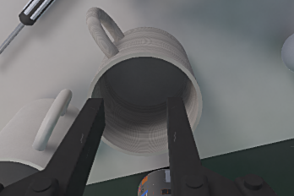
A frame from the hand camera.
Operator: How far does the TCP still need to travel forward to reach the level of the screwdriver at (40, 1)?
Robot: 6.0 inches
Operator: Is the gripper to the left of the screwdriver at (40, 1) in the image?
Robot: no
